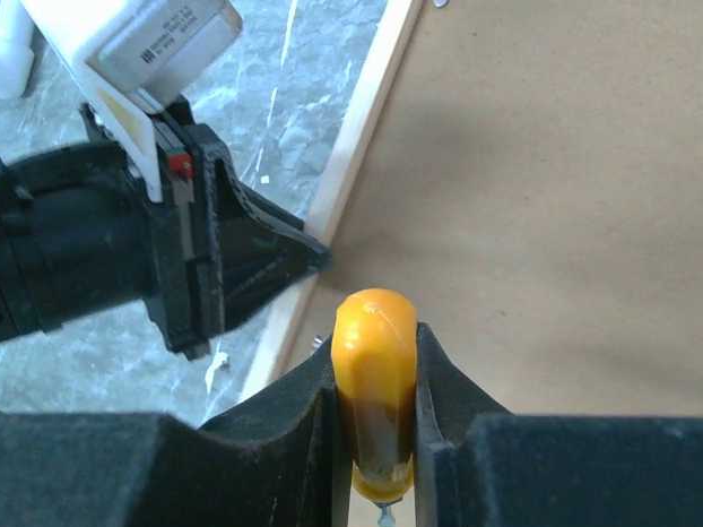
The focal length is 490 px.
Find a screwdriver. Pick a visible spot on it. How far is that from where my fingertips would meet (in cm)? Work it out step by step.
Where the fingertips would meet: at (385, 331), depth ≈ 14.9 cm
Screwdriver: at (373, 353), depth ≈ 8.5 cm
Forward = object depth - fingertip depth = 8.5 - 14.9 = -6.4 cm
Right of the fingertips ≈ 0.0 cm
Down from the fingertips ≈ -0.4 cm
Distance = sqrt(forward^2 + right^2 + down^2) = sqrt((-6.4)^2 + 0.0^2 + (-0.4)^2) = 6.4 cm
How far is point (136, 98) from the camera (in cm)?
15.3
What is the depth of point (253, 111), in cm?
33.2
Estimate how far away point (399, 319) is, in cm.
8.9
